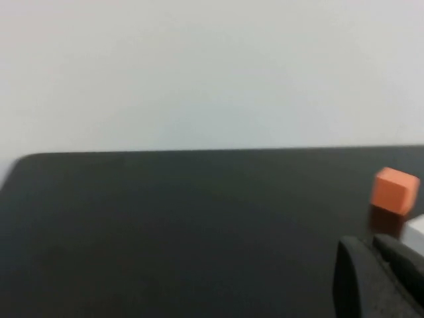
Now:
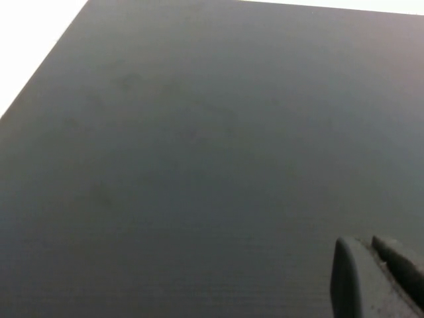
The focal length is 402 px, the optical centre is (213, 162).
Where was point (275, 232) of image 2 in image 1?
out of view
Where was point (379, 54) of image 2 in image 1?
[281, 198]
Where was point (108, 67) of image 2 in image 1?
[28, 245]
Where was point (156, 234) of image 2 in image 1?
out of view
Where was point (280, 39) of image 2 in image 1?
[194, 191]
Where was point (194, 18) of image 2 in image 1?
[114, 178]
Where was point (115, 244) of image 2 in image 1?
out of view
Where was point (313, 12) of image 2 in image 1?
[222, 160]
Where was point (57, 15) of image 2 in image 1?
out of view
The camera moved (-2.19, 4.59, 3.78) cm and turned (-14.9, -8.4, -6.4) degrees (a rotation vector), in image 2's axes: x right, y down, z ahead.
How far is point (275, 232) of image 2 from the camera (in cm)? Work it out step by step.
In image 1: out of view, so can't triangulate
Depth by eye ≈ 24.0 cm
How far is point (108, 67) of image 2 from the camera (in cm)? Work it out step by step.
In image 1: (28, 245)
Lens distortion: small
With the camera's turn undone = (28, 245) rotated by (14.9, 8.4, 6.4) degrees = (96, 121)
Disparity in y = 121 - 67 = 54 px
Pixels from centre = 121 - 162 = -41 px
Depth = (focal length · move down - pixels from centre · move ahead) / disparity = (402 · 4.59 - (-41) · 3.78) / 54 = (1845.18 - (-154.98)) / 54 = 2000.16 / 54 = 37.0 cm
